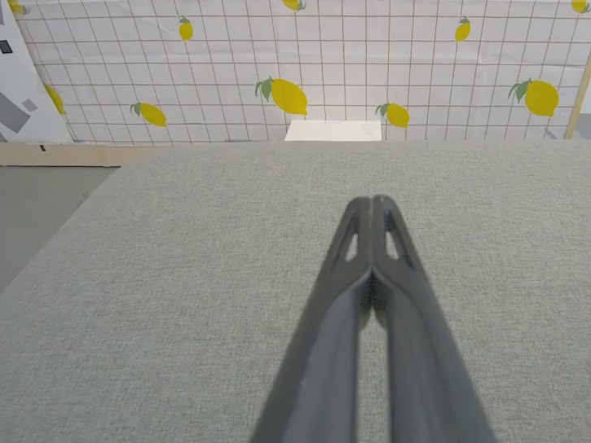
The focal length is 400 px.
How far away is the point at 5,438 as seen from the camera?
23.9 cm

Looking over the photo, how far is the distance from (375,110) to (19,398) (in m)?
0.828

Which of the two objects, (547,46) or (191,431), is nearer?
(191,431)

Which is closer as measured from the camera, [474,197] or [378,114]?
[474,197]

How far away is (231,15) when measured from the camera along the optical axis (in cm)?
82.3

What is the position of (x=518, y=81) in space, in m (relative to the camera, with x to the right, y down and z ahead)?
(0.501, -0.318, 0.808)

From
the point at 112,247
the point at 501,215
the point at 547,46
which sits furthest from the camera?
the point at 547,46

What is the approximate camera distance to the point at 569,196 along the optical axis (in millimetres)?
312

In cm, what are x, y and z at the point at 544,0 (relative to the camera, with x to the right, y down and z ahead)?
(50.0, -44.8, 69.3)

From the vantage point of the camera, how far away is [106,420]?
23.5 cm

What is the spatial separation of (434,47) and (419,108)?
146 millimetres

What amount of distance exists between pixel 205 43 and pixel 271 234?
0.703 metres

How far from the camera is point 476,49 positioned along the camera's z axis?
779 mm

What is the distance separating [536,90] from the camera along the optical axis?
2.673 ft

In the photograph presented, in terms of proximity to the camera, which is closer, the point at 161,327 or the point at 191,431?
the point at 191,431

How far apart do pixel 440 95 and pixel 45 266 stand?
31.77 inches

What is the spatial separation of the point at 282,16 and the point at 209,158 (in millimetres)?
513

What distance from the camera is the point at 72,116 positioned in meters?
1.054

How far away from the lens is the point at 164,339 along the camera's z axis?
26.7 cm

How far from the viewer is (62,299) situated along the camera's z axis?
1.032ft

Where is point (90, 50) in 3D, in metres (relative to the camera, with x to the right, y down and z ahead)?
(-0.459, -0.388, 0.927)

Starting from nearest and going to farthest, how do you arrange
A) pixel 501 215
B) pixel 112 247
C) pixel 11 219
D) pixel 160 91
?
pixel 501 215
pixel 112 247
pixel 160 91
pixel 11 219

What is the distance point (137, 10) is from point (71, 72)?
0.245 m
